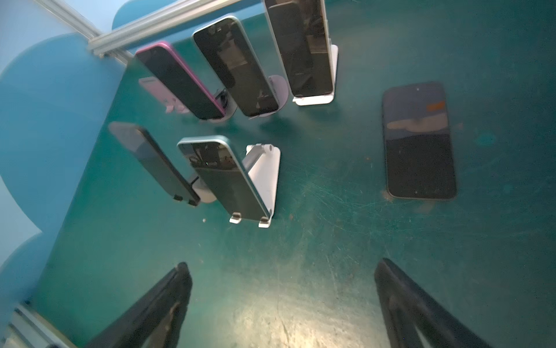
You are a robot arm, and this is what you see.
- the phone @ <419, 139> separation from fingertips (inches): 9.9
